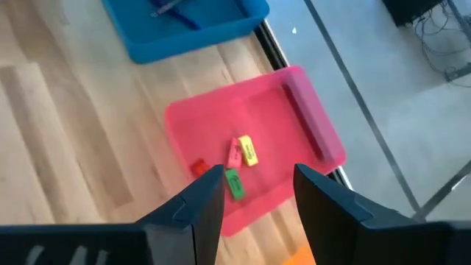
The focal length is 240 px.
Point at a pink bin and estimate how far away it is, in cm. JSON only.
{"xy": [266, 107], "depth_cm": 44.4}
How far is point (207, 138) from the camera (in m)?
0.388
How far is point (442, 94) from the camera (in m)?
2.277
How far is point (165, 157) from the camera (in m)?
0.355
